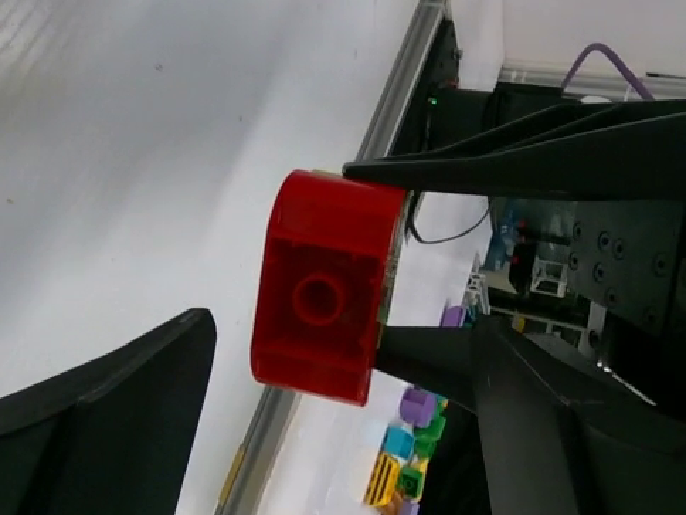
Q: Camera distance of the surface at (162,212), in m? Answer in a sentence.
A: The depth of the surface at (162,212) is 0.251 meters.
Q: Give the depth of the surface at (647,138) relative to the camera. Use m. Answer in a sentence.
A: The depth at the surface at (647,138) is 0.113 meters.
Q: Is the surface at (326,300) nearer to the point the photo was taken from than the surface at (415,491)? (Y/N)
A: Y
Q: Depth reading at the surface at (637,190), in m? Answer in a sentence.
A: In this image, the depth of the surface at (637,190) is roughly 0.115 meters.
